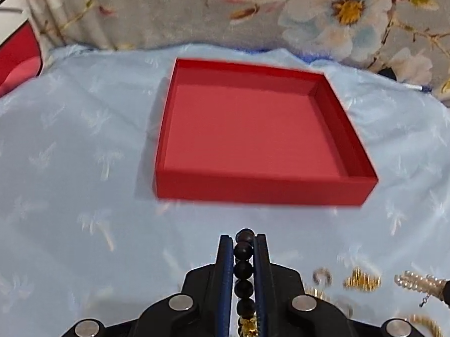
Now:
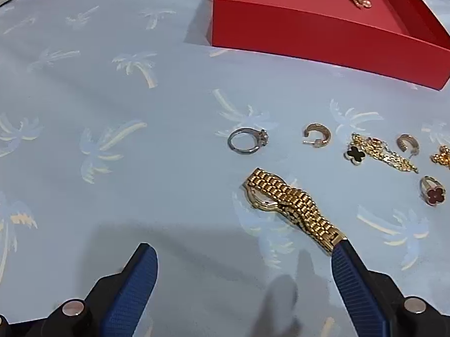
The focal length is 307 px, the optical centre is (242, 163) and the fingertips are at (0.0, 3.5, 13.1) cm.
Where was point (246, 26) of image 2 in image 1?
[185, 185]
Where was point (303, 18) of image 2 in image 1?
[235, 179]
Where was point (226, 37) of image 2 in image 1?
[169, 192]
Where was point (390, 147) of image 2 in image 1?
[306, 281]
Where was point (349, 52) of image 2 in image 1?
[276, 195]
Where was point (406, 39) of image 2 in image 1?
[326, 182]
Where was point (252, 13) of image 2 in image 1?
[188, 179]
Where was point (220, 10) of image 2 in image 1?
[161, 177]
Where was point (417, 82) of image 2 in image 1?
[338, 204]
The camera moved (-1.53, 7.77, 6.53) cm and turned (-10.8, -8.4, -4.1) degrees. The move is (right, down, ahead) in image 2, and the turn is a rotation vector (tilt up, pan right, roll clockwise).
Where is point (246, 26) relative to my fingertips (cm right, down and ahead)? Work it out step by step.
Same point in image 1: (185, 185)
Lens distortion: too large to triangulate
Estimated depth: about 23.9 cm
Right of the camera: about 0.3 cm
Down from the camera: about -11.5 cm
Offset = (right, down, depth) - fingertips = (0.3, -11.5, 23.9) - (0.0, 3.5, 13.1) = (0.3, -15.0, 10.8) cm
Would the fingertips close on that exact spot? no
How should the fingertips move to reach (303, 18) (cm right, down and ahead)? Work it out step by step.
Same point in image 1: (235, 179)
Lens distortion: too large to triangulate
Estimated depth: about 22.6 cm
Right of the camera: about 4.9 cm
Down from the camera: about -11.8 cm
Offset = (right, down, depth) - fingertips = (4.9, -11.8, 22.6) - (0.0, 3.5, 13.1) = (4.9, -15.3, 9.5) cm
Would the fingertips close on that exact spot? no
